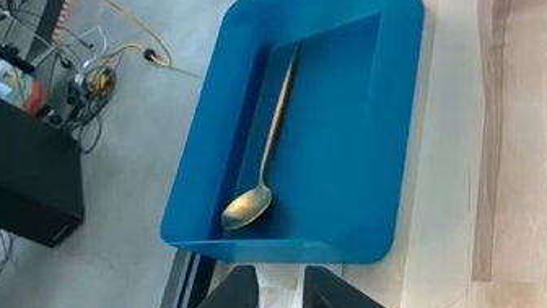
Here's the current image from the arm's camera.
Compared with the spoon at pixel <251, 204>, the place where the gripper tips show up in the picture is lower.
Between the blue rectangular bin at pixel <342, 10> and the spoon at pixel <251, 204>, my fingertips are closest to the spoon.
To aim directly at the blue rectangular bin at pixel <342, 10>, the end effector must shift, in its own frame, up.
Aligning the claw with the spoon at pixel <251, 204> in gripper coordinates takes 0.2 inches to the right and 4.1 inches down.
